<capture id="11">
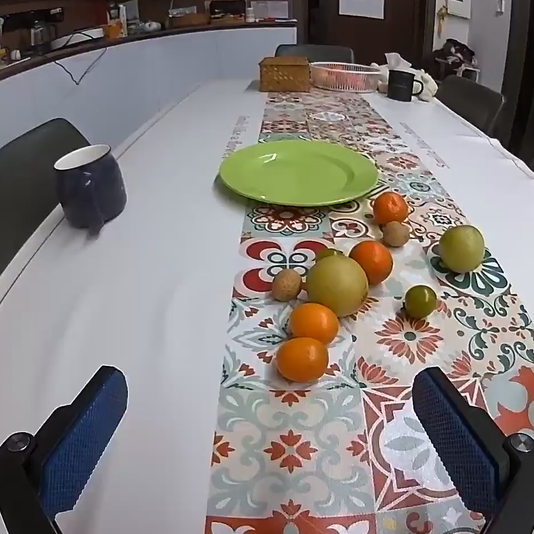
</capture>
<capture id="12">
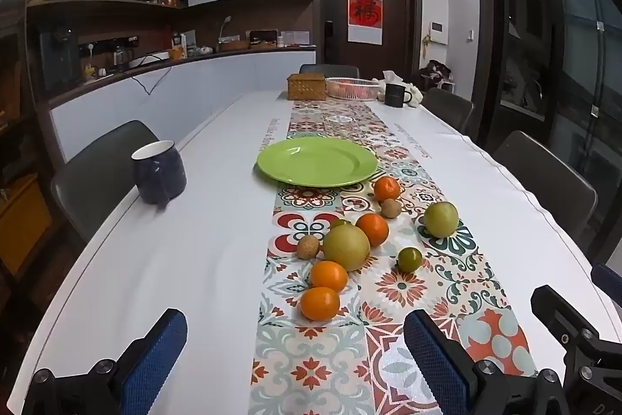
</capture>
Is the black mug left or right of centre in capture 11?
left
